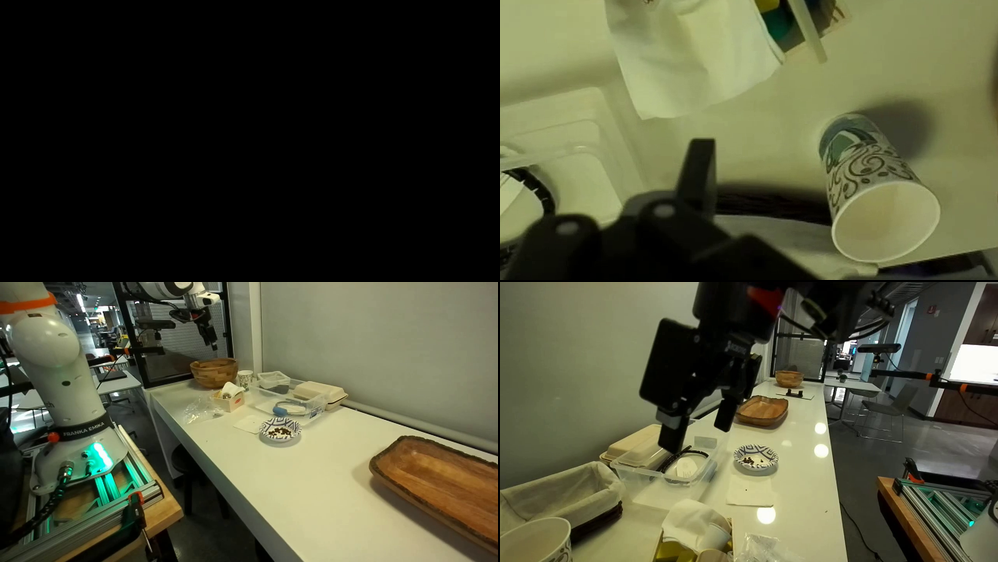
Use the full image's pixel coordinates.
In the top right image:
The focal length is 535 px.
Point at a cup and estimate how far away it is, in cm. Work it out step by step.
Location: (880, 204)
Endpoints: (819, 142), (911, 252)
Span in pixels = sqrt((911 - 819)^2 + (252 - 142)^2) = 143 px
Physical span ≈ 12.2 cm
Distance from the camera = focal length * physical span / span in pixels = 535 * 12.2 / 143 = 45.6 cm
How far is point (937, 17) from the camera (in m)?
0.454
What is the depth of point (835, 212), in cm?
42.1
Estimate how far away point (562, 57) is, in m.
0.428
